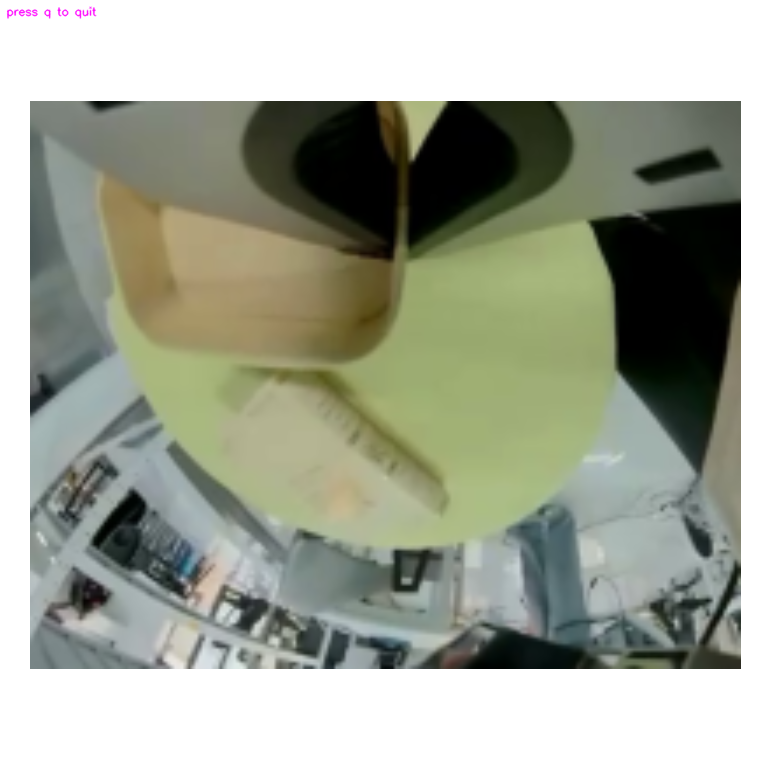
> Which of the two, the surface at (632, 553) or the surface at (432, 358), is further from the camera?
surface at (632, 553)
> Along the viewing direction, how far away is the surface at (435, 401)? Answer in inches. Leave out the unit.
9.4
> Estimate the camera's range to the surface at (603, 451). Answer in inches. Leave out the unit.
41.2
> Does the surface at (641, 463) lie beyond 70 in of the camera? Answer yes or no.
No
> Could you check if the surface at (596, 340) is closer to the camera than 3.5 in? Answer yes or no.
No
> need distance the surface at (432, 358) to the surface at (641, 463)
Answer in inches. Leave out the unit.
61.7
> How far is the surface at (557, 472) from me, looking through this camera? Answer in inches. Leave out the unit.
10.1
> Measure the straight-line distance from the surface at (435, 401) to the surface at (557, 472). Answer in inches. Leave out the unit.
6.6
